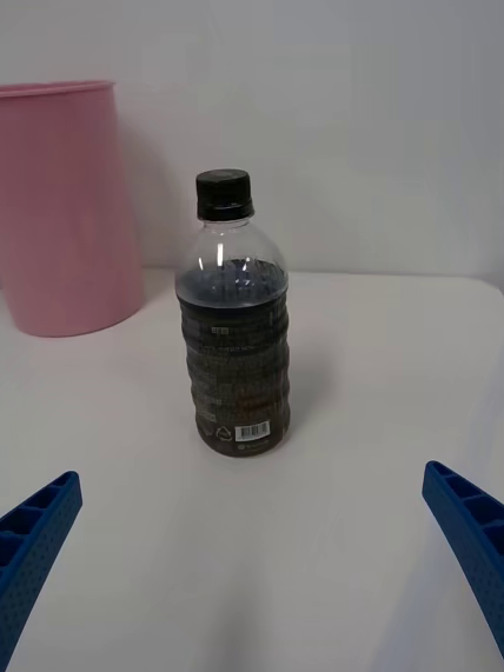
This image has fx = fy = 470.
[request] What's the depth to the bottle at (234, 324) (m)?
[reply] 0.26 m.
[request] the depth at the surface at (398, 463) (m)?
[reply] 0.31 m.
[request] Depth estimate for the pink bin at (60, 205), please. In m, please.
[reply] 0.42 m.
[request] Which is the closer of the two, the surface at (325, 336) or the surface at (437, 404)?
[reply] The surface at (437, 404).
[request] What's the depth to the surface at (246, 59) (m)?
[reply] 0.48 m.
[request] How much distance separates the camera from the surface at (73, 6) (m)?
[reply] 0.48 m.
